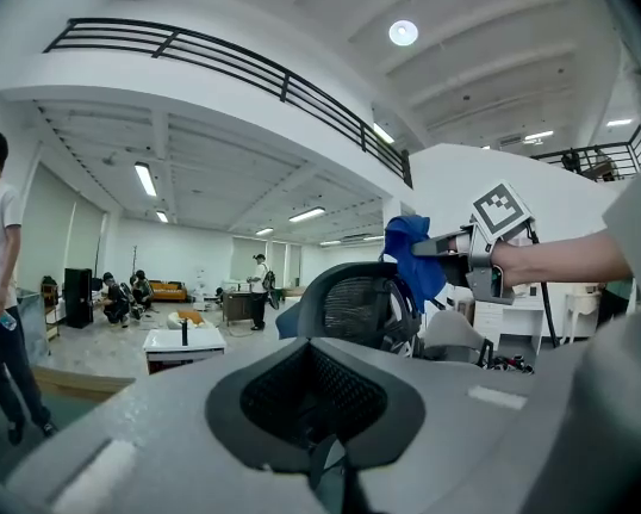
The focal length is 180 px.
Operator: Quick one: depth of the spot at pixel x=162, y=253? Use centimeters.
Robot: 458 centimeters
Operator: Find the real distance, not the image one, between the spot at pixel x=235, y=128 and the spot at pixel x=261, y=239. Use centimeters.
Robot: 500 centimeters
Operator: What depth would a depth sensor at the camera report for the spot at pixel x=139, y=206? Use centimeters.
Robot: 359 centimeters
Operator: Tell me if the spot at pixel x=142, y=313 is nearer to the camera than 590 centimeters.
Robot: yes
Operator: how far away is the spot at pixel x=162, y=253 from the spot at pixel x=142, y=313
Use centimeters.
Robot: 213 centimeters
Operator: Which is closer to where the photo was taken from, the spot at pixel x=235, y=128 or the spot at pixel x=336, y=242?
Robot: the spot at pixel x=235, y=128
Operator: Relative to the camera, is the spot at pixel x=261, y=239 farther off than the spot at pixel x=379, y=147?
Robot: yes
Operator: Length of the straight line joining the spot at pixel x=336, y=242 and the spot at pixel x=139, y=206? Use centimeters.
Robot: 636 centimeters
